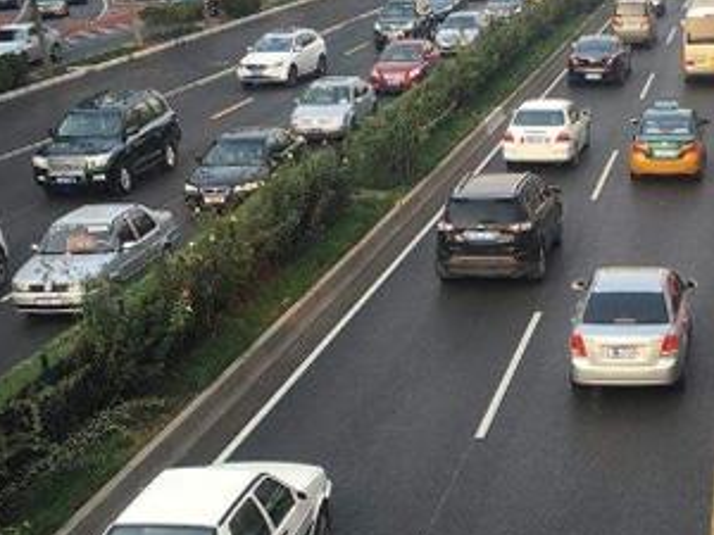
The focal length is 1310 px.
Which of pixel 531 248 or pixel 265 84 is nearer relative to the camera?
pixel 531 248

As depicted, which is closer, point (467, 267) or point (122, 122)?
point (467, 267)

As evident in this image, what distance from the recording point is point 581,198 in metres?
29.5

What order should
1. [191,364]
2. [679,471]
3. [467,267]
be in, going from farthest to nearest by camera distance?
[467,267]
[191,364]
[679,471]

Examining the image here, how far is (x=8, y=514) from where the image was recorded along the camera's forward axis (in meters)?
15.4

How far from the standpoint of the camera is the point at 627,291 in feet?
60.0

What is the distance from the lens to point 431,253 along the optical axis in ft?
86.3

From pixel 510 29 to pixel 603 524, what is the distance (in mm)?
32615

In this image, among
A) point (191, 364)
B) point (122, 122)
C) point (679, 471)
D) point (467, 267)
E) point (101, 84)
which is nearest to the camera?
point (679, 471)

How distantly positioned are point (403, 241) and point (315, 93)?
11247 millimetres

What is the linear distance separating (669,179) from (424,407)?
1447 cm

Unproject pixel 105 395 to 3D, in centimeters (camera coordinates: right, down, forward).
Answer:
(-331, 171, 1774)

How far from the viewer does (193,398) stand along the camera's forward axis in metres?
18.7

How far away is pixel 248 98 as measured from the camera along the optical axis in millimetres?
44804

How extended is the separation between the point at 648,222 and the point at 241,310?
955cm

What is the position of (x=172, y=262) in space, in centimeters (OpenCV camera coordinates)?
(-281, -7, 2048)

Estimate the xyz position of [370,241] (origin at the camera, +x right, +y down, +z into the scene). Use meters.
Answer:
(0.27, -0.52, 26.42)

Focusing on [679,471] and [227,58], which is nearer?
[679,471]

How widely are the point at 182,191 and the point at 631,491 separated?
19.2 m

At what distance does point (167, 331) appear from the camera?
18873 millimetres

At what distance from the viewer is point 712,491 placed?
15018 mm

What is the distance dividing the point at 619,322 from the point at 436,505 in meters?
4.20

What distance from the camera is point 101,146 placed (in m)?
32.1
